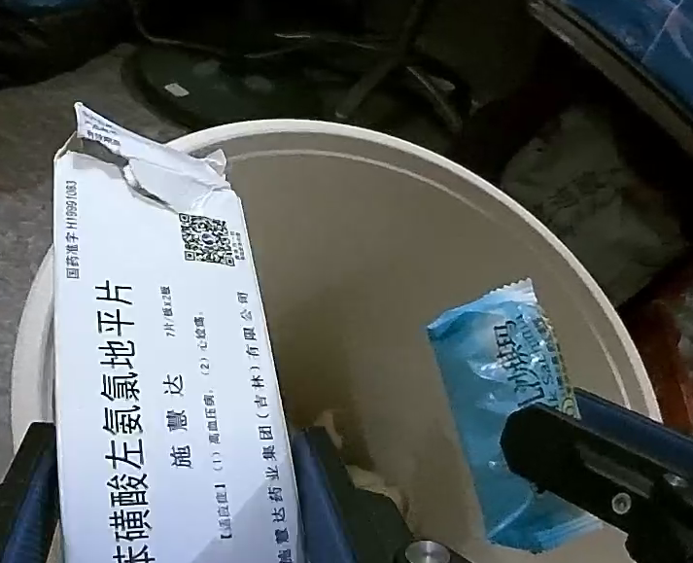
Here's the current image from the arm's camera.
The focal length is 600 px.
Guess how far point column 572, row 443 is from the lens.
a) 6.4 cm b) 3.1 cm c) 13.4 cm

c) 13.4 cm

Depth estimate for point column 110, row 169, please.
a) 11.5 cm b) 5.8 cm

a) 11.5 cm

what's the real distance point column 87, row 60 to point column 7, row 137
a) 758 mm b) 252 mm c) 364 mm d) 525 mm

b) 252 mm

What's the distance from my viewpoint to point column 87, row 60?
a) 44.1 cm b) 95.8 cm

b) 95.8 cm

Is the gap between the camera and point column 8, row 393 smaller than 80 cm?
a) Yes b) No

a) Yes

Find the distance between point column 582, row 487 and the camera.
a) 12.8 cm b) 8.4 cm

a) 12.8 cm

